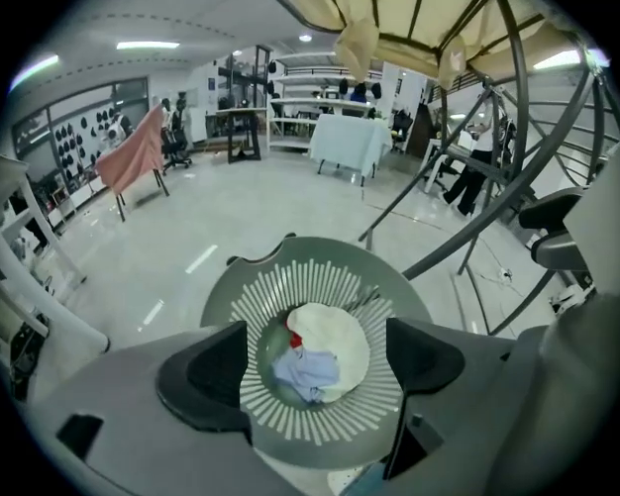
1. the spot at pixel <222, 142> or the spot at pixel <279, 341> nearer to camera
spot at pixel <279, 341>
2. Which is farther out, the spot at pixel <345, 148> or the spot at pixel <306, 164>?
spot at pixel <306, 164>
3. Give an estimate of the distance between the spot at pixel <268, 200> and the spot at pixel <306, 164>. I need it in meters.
1.28
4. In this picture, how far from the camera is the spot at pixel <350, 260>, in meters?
0.32
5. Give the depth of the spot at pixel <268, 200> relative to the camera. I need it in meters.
1.09
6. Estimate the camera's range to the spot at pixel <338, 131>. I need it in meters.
1.24
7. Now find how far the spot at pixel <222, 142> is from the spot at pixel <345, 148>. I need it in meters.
3.80
